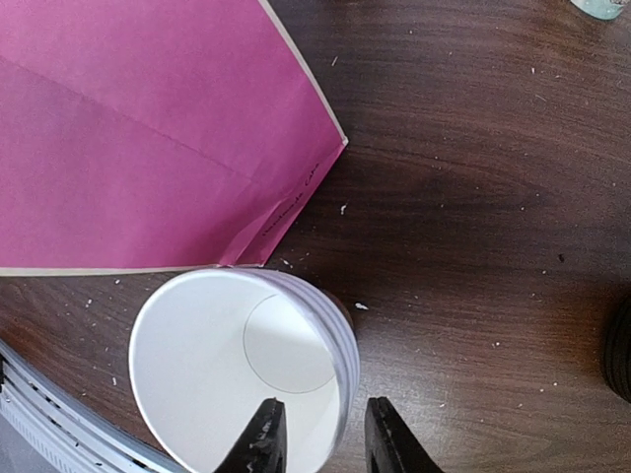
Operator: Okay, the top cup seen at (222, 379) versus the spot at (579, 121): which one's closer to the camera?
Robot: The top cup seen at (222, 379)
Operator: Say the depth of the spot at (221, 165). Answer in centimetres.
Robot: Around 12.7 cm
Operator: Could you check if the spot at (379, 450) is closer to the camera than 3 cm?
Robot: No
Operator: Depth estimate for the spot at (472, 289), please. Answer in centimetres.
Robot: Around 20.9 cm
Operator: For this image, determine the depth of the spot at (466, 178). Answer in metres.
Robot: Around 0.218 m
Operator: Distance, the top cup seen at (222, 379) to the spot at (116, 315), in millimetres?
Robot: Around 177 mm
